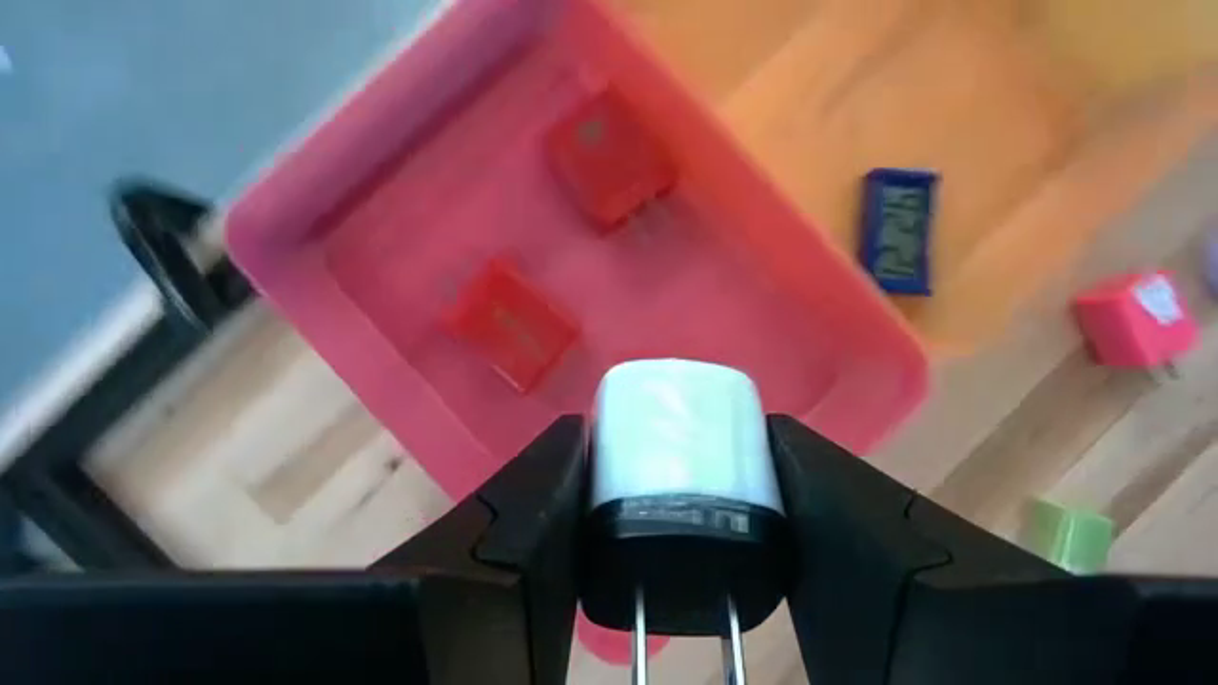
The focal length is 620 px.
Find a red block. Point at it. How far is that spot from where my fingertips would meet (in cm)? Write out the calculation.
Where the fingertips would meet: at (670, 456), depth ~ 11.0 cm
Red block: at (1131, 313), depth ~ 29.1 cm
Forward = object depth - fingertip depth = 29.1 - 11.0 = 18.1 cm
Right of the fingertips ~ 23.7 cm
Down from the fingertips ~ -3.6 cm
Straight-line distance = sqrt(forward**2 + right**2 + down**2) = sqrt(18.1**2 + 23.7**2 + (-3.6)**2) = 30.0 cm
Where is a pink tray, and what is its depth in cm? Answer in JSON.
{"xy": [412, 193], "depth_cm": 30.9}
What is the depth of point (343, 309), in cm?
30.6
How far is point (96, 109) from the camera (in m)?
0.979
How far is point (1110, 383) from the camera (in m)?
0.323
